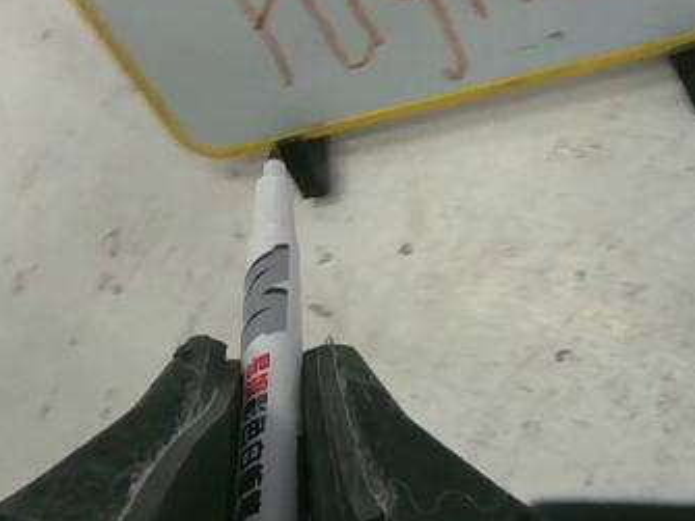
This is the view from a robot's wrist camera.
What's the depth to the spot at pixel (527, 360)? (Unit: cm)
34.6 cm

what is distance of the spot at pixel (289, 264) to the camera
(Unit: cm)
15.8 cm

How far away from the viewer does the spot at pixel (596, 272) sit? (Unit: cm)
34.5 cm

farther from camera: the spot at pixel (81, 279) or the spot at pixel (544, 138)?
the spot at pixel (81, 279)

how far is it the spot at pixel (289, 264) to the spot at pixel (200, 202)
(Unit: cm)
27.5 cm

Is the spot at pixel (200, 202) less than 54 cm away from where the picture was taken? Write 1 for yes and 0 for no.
1

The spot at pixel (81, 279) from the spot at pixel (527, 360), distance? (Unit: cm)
22.3 cm

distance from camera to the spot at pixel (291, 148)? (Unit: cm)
38.7 cm

